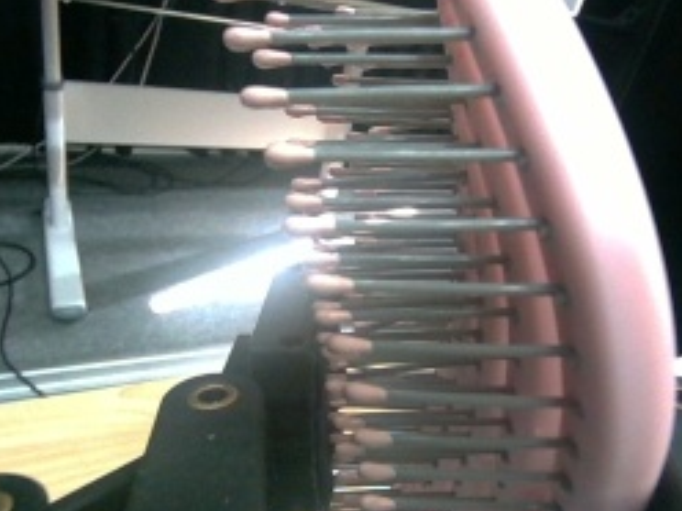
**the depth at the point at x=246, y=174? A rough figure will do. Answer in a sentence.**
The distance from the camera to the point at x=246, y=174 is 7ft.

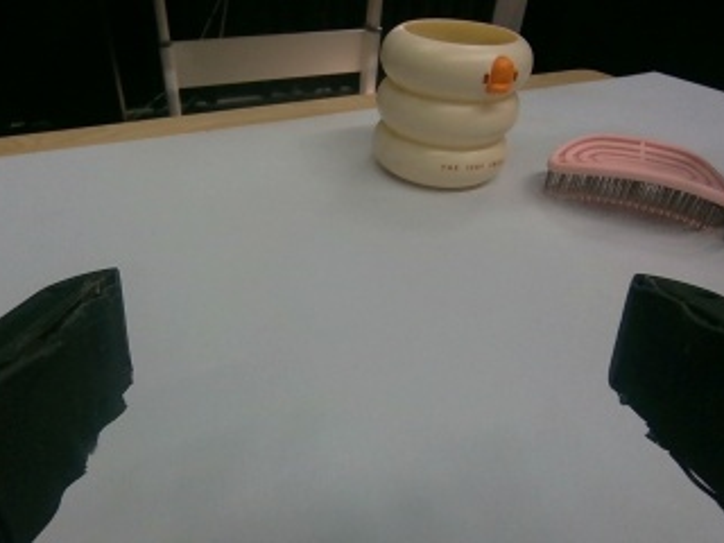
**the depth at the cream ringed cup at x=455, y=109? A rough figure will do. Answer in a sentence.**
The distance from the camera to the cream ringed cup at x=455, y=109 is 1ft.

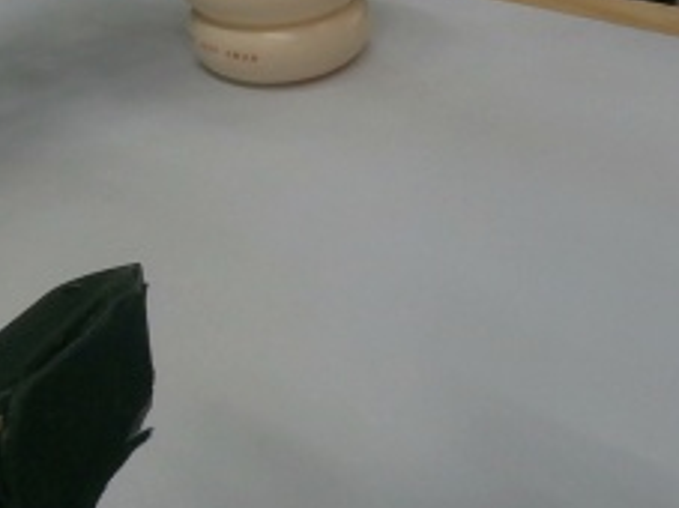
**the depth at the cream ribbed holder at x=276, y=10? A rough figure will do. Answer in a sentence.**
The distance from the camera to the cream ribbed holder at x=276, y=10 is 1ft.

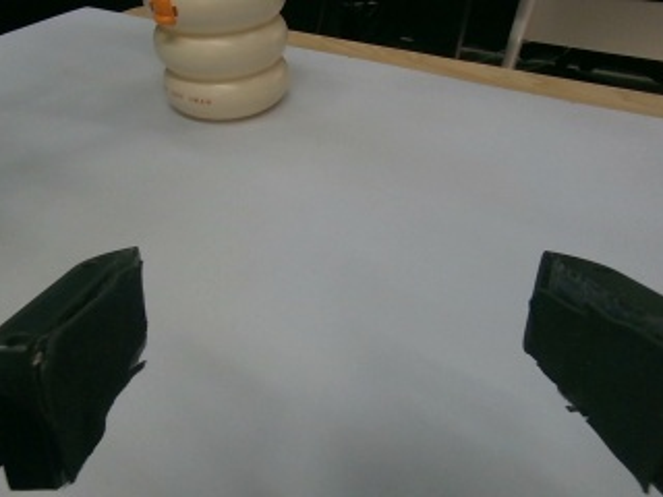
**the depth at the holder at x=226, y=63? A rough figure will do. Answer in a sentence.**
The distance from the camera to the holder at x=226, y=63 is 1ft.

